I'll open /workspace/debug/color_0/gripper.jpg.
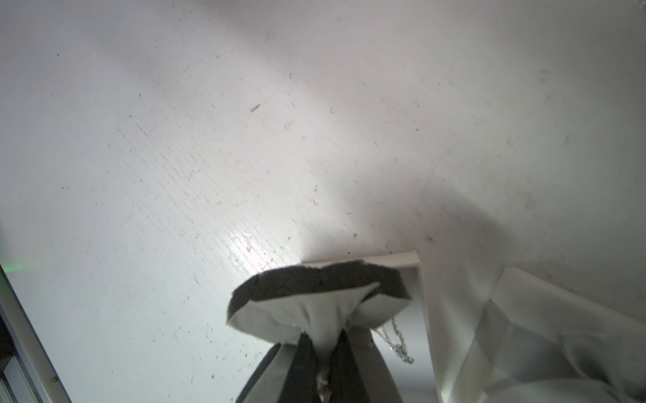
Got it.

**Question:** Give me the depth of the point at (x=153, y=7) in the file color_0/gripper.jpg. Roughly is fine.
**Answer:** 204mm

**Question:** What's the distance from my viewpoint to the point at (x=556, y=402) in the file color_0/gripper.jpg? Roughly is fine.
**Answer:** 99mm

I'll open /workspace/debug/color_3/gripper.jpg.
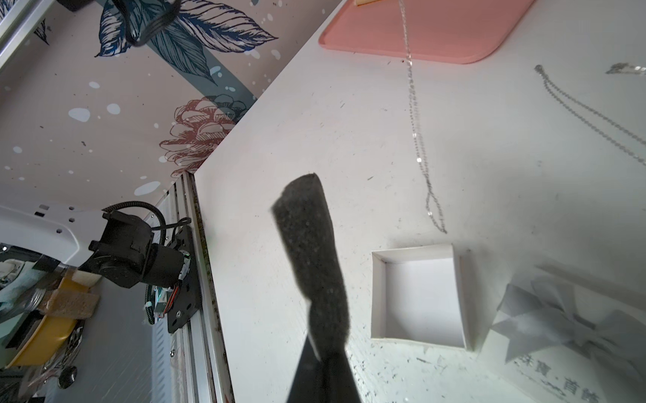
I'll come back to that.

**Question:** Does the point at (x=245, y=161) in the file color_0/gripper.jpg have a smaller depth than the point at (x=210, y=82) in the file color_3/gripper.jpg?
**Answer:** yes

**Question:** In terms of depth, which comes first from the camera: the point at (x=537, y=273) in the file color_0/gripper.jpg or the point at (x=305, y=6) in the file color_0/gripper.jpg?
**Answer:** the point at (x=537, y=273) in the file color_0/gripper.jpg

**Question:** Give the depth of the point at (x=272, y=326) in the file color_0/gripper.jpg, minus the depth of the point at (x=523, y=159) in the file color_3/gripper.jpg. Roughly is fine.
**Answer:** -147mm

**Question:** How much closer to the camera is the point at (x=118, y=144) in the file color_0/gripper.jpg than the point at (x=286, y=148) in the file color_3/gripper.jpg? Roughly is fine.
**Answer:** 251mm

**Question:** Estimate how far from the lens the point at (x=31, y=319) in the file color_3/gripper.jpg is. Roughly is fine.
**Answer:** 573mm

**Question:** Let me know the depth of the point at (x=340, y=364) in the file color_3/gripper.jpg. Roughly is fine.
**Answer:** 76mm

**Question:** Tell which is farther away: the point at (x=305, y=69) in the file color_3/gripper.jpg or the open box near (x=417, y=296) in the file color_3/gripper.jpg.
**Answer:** the point at (x=305, y=69) in the file color_3/gripper.jpg

